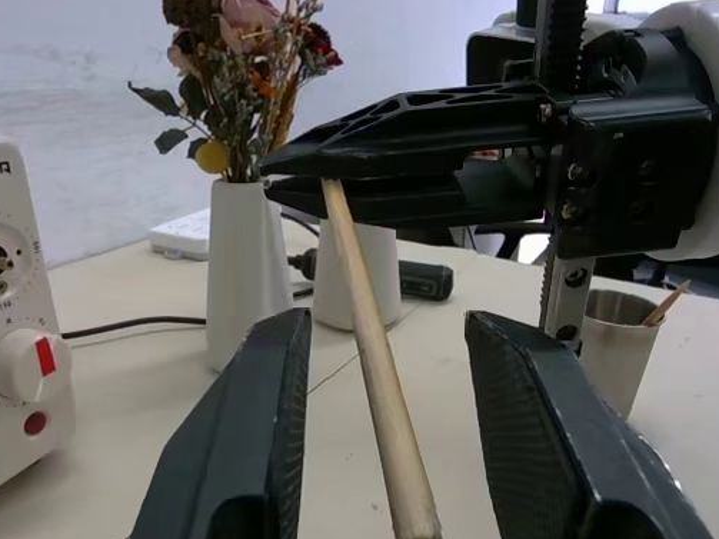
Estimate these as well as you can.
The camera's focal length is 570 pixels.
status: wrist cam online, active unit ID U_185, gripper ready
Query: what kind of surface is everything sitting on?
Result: A pale cream-coloured tabletop, next to a light wall.
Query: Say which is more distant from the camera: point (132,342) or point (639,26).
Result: point (132,342)
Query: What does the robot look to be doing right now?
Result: Handling a thin wooden stick
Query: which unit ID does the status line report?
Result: The active unit ID is U_185.
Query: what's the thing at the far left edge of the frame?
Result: It's a white power strip with sockets and a red-marked knob.
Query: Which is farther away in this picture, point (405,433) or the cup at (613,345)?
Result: the cup at (613,345)
